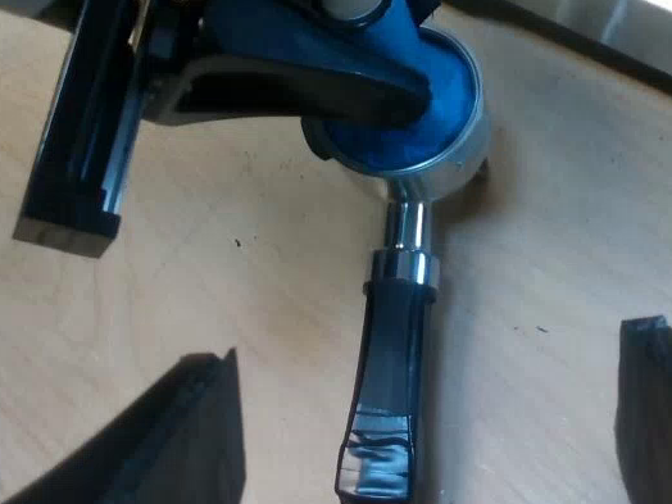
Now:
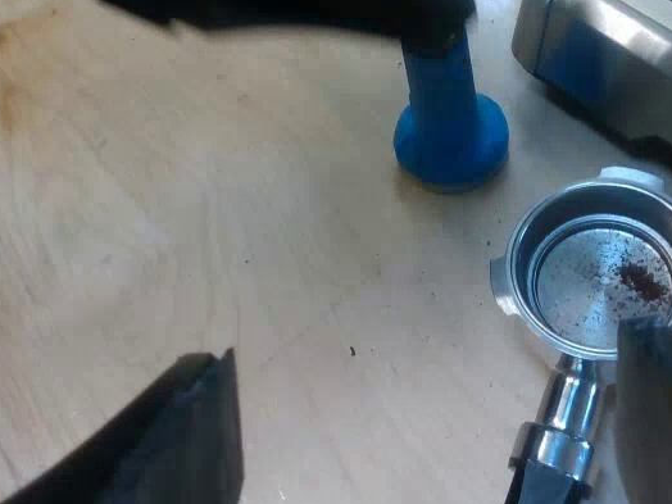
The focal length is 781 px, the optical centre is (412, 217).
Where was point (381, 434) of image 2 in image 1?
[272, 304]
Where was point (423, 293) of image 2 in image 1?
[294, 177]
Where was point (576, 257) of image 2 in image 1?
hidden
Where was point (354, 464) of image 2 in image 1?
[252, 335]
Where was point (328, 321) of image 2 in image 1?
[211, 220]
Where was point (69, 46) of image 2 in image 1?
out of view
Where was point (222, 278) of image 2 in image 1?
hidden
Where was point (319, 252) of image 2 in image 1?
[194, 162]
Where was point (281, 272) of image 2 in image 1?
[161, 188]
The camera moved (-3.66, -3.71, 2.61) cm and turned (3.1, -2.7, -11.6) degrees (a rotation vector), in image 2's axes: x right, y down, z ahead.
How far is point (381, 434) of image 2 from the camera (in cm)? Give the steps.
Same point in image 1: (272, 304)
Lens distortion: small
Without the rotation = (272, 304) rotated by (-3.1, 2.7, 11.6) degrees = (290, 320)
Shift in y = 320 - 434 = -114 px
Pixels from centre = 320 - 217 = 103 px
Depth = (focal length × move down - pixels from centre × move ahead) / shift = (781 × (-3.71) - 103 × 2.61) / (-114) = (-2897.51 - 268.83) / (-114) = -3166.34 / (-114) = 27.8 cm
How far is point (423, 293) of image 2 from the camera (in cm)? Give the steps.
Same point in image 1: (294, 177)
Lens distortion: small
Without the rotation = (294, 177) rotated by (-3.1, 2.7, 11.6) degrees = (337, 200)
Shift in y = 200 - 293 = -93 px
Pixels from centre = 200 - 217 = -17 px
Depth = (focal length × move down - pixels from centre × move ahead) / shift = (781 × (-3.71) - (-17) × 2.61) / (-93) = (-2897.51 - (-44.37)) / (-93) = -2853.14 / (-93) = 30.7 cm
